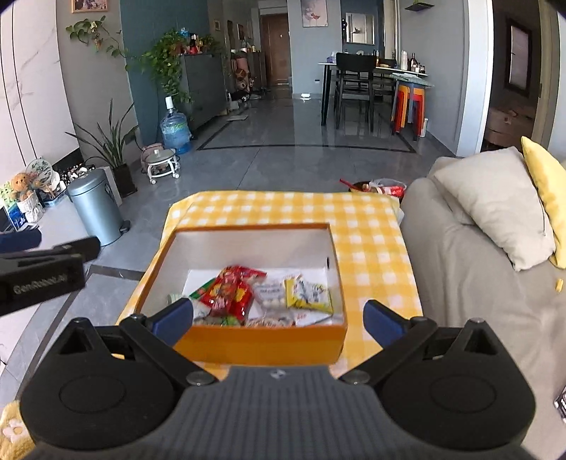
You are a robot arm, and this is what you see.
Tell me how far into the scene the yellow pack at (x=308, y=292) sits, measured from the camera. Give it in centimeters. Digits only.
44.5

depth of the grey sofa at (x=471, y=283)
Give it in centimeters. Digits only.
49.9

Which object, the orange box at (x=269, y=341) or the metal trash can at (x=94, y=209), has more distance to the camera?
metal trash can

Distance of the yellow checked tablecloth at (x=357, y=216) from the lens? Give it in centimeters. Digits only.
66.8

Roughly how far is the orange box at (x=269, y=341) from the beige pillow at (x=495, y=202) in the actual scene? Give it in centimeters. Digits only.
66.4

How far is the red pack at (x=232, y=290) from the yellow checked tablecloth at (x=357, y=216)? Give it in centimeters. Digits only.
39.2

